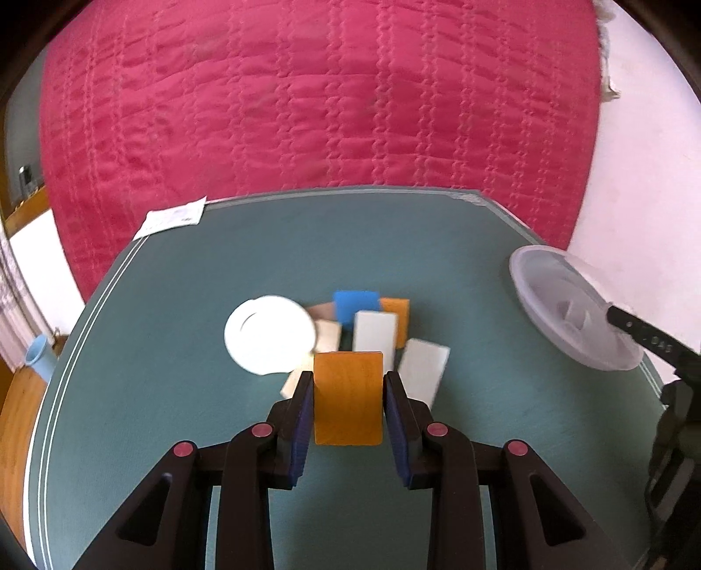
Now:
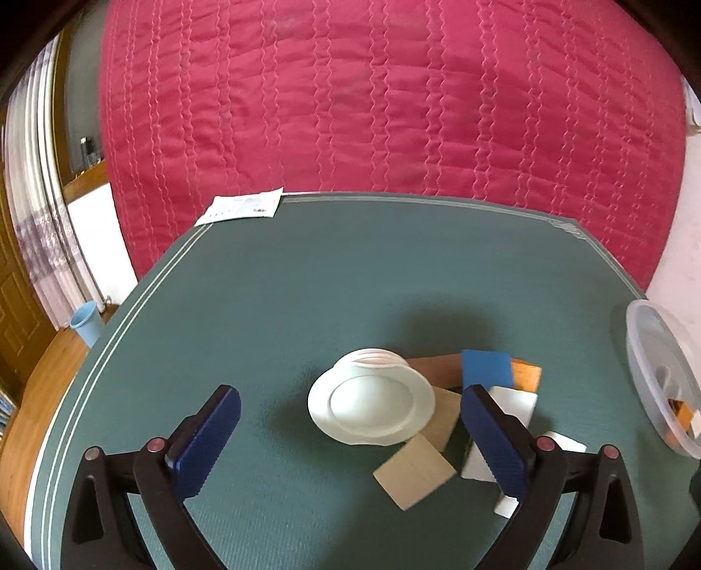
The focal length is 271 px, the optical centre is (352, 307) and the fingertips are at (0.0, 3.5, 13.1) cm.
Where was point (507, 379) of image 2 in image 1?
[373, 308]
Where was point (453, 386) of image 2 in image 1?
[334, 322]
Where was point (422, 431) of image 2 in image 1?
[309, 353]
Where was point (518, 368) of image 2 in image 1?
[387, 302]
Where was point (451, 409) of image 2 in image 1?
[330, 335]
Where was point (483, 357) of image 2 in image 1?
[350, 295]
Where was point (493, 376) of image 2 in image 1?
[360, 307]
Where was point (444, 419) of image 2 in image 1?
[324, 342]
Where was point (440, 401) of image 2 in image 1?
[318, 330]
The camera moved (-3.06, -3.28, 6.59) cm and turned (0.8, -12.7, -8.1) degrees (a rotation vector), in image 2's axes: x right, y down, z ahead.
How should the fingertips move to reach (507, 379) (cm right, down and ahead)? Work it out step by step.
Same point in image 1: (373, 308)
Lens distortion: too large to triangulate
Depth by eye ≈ 14.1 cm
Right of the camera ≈ 9.4 cm
Down from the camera ≈ 4.3 cm
From the fingertips = (right, down, depth) − fingertips = (9.4, 4.3, 14.1) − (0.0, 3.5, 13.1) = (9.4, 0.8, 1.0) cm
Between the fingers? no
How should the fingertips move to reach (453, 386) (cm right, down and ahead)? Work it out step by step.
Same point in image 1: (334, 322)
Lens distortion: too large to triangulate
Depth by eye ≈ 15.8 cm
Right of the camera ≈ 6.4 cm
Down from the camera ≈ 5.0 cm
From the fingertips = (right, down, depth) − fingertips = (6.4, 5.0, 15.8) − (0.0, 3.5, 13.1) = (6.4, 1.5, 2.7) cm
Between the fingers? no
